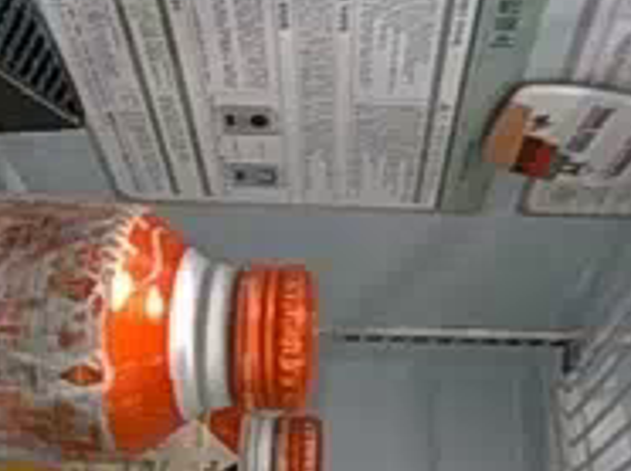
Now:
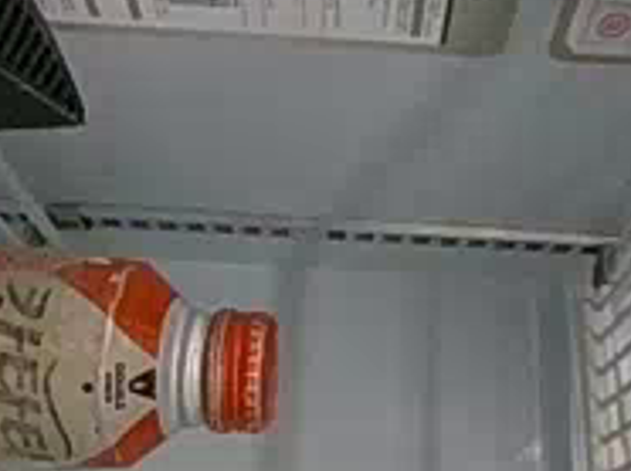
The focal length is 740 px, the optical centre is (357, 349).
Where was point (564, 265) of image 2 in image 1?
[539, 356]
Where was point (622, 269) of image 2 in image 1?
[585, 359]
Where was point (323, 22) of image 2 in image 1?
[348, 196]
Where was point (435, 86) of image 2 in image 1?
[432, 233]
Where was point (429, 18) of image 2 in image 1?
[427, 192]
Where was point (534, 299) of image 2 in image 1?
[516, 383]
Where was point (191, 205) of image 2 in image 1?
hidden
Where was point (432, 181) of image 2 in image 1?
[430, 296]
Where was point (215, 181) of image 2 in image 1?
hidden
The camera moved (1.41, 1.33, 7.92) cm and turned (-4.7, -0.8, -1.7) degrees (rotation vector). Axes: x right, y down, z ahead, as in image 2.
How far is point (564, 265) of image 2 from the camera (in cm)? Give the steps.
Match in image 1: (539, 356)
Lens distortion: small
With the camera's turn undone = (539, 356) rotated by (4.7, 0.8, 1.7) degrees = (551, 301)
Shift in y = 301 - 265 = 36 px
Pixels from centre = 301 - 349 = -48 px
Depth = (focal length · move down - pixels from centre · move ahead) / shift = (740 · 1.33 - (-48) · 7.92) / 36 = (984.2 - (-380.16)) / 36 = 1364.36 / 36 = 37.9 cm
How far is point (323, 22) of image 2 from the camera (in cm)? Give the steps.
Match in image 1: (348, 196)
Lens distortion: small
With the camera's turn undone = (348, 196) rotated by (4.7, 0.8, 1.7) degrees = (364, 131)
Shift in y = 131 - 22 = 109 px
Pixels from centre = 131 - 349 = -218 px
Depth = (focal length · move down - pixels from centre · move ahead) / shift = (740 · 1.33 - (-218) · 7.92) / 109 = (984.2 - (-1726.56)) / 109 = 2710.76 / 109 = 24.9 cm
